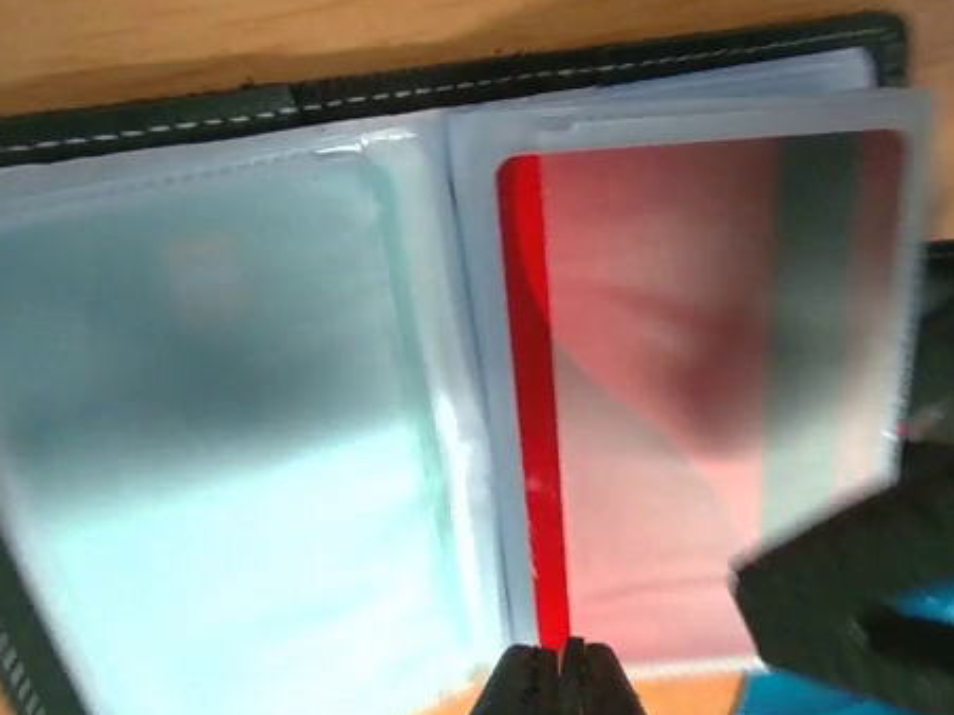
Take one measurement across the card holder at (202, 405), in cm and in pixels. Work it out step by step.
Actual size ≈ 9.9 cm
Edge pixels: (382, 75), (454, 691)
Apparent size = sqrt((454 - 382)^2 + (691 - 75)^2) = 620 px
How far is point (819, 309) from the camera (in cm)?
11.6
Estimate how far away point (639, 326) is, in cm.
11.6
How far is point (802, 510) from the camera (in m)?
0.130
